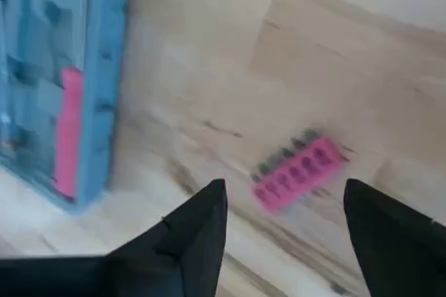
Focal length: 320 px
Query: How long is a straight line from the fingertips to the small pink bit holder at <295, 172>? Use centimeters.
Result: 5.3 centimeters.
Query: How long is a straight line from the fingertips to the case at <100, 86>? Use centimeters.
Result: 15.2 centimeters.
